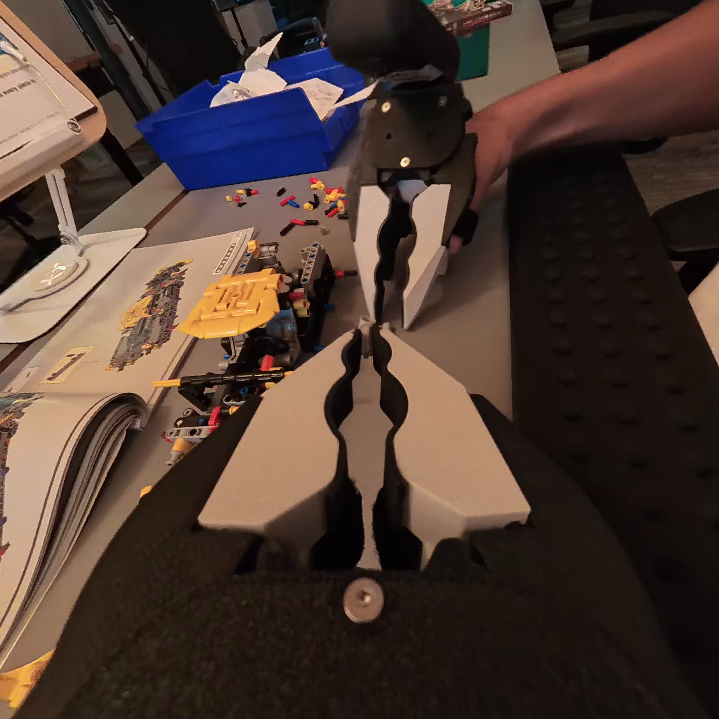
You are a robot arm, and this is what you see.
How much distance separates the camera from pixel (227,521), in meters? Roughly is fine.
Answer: ~0.06 m
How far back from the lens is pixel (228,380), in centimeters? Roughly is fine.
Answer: ~22 cm
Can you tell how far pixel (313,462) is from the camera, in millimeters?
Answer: ~76 mm
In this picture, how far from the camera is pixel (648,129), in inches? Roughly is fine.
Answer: ~11 in
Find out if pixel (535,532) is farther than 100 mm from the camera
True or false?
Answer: False
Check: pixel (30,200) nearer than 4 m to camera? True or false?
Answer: True
